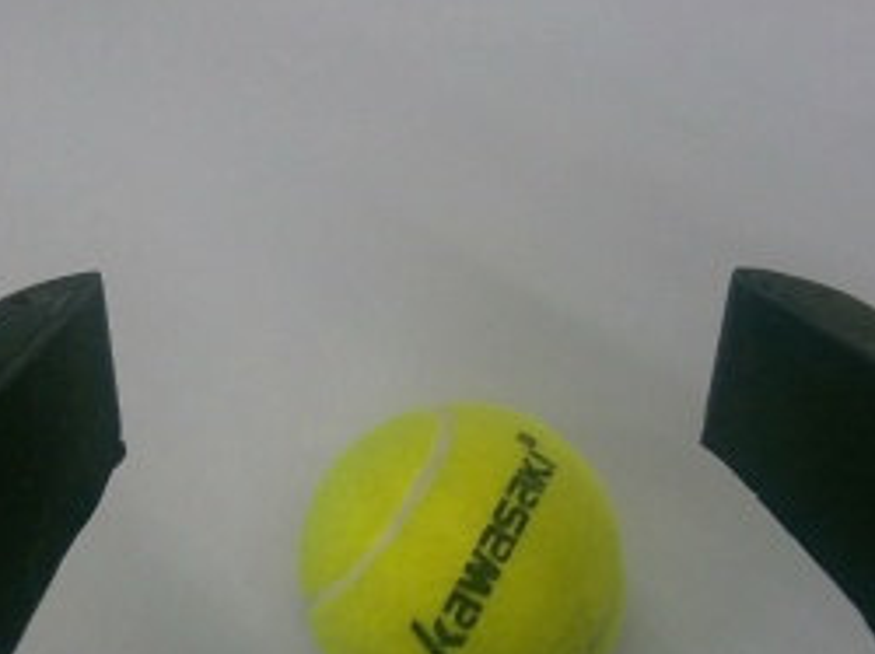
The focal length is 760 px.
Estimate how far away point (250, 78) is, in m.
0.276
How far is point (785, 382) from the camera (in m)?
0.086
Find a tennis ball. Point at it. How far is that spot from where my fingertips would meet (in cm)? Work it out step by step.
Where the fingertips would meet: pixel (419, 372), depth ≈ 11.2 cm
Tennis ball: pixel (460, 561), depth ≈ 12.9 cm
Forward = object depth − fingertip depth = 12.9 − 11.2 = 1.7 cm
Right of the fingertips ≈ 0.8 cm
Down from the fingertips ≈ 3.3 cm
Straight-line distance = √(forward² + right² + down²) = √(1.7² + 0.8² + 3.3²) = 3.8 cm
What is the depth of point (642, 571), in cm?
17.9
